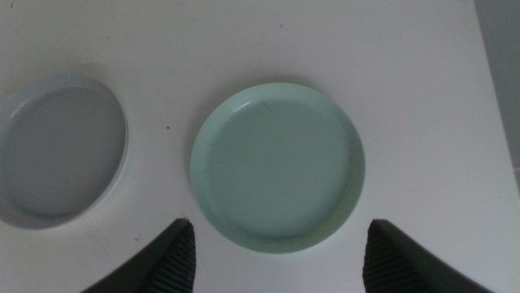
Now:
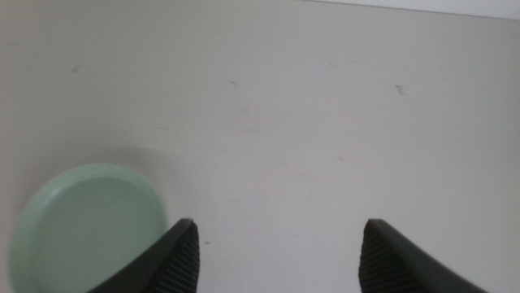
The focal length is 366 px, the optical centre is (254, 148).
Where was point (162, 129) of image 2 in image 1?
[101, 38]
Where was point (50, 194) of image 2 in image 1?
out of view
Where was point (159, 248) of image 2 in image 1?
on the gripper
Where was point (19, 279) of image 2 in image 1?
out of view
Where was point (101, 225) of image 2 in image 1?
[54, 133]
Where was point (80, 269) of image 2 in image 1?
[38, 175]
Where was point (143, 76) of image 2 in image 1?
out of view
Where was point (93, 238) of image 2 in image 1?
[48, 145]
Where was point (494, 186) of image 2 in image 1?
[423, 18]
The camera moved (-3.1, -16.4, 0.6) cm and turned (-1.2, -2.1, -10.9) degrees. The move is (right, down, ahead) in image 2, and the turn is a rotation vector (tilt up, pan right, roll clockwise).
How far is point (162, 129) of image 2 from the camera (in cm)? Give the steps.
In image 1: (101, 38)
Lens distortion: small
Without the rotation = (101, 38) rotated by (1.2, 2.1, 10.9) degrees = (139, 6)
Parallax in y = 6 - 129 = -123 px
Pixels from centre = 6 - 148 = -142 px
Depth = (focal length * move down - pixels from centre * move ahead) / parallax = (366 * (-16.4) - (-142) * 0.6) / (-123) = (-6002.4 - (-85.2)) / (-123) = -5917.2 / (-123) = 48.1 cm
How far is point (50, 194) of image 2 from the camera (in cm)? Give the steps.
In image 1: out of view, so can't triangulate
Depth by eye: about 45.5 cm
